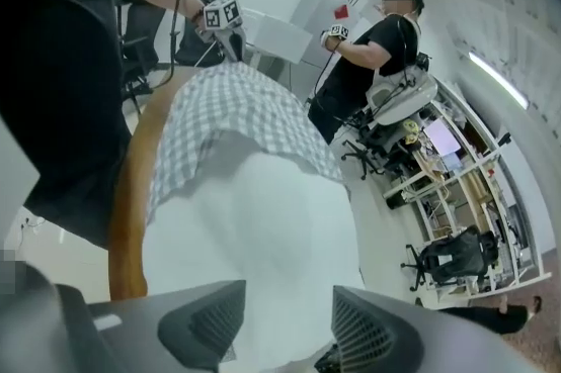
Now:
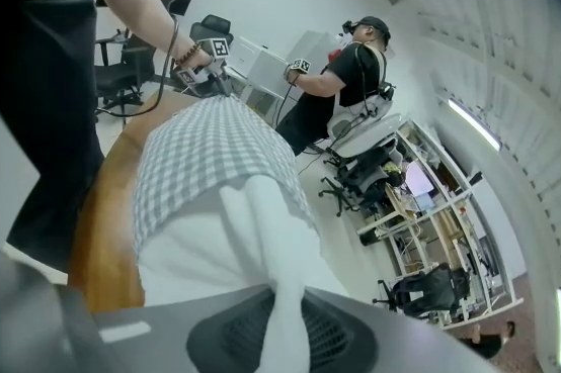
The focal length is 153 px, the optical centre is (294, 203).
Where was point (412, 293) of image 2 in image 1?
[441, 257]
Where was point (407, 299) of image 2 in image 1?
[436, 263]
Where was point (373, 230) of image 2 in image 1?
[399, 193]
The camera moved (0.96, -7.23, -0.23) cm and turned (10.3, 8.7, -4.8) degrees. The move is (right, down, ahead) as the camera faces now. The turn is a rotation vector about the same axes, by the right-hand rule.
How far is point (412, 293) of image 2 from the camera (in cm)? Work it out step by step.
In image 1: (441, 257)
Lens distortion: too large to triangulate
Depth by eye: about 132.2 cm
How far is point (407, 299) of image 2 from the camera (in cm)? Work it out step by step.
In image 1: (436, 263)
Lens distortion: too large to triangulate
Depth by eye: about 132.6 cm
